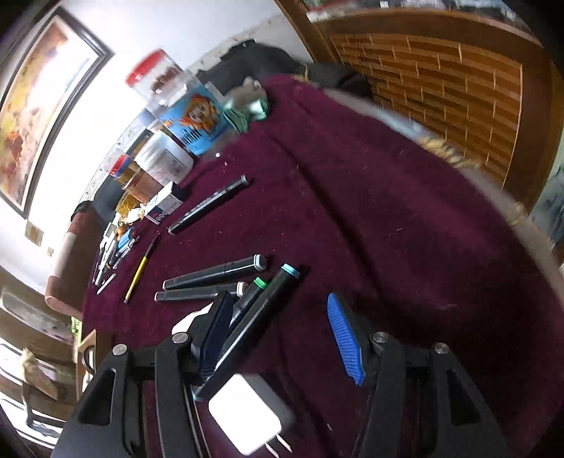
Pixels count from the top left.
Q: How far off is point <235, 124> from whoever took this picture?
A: 33.2 centimetres
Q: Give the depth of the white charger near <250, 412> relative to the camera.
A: 10.3 centimetres
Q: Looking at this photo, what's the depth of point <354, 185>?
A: 16.2 centimetres
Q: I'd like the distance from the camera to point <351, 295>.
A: 13.6 centimetres
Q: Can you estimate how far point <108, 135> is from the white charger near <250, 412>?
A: 190.4 centimetres
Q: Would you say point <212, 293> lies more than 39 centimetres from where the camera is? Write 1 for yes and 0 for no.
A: 0
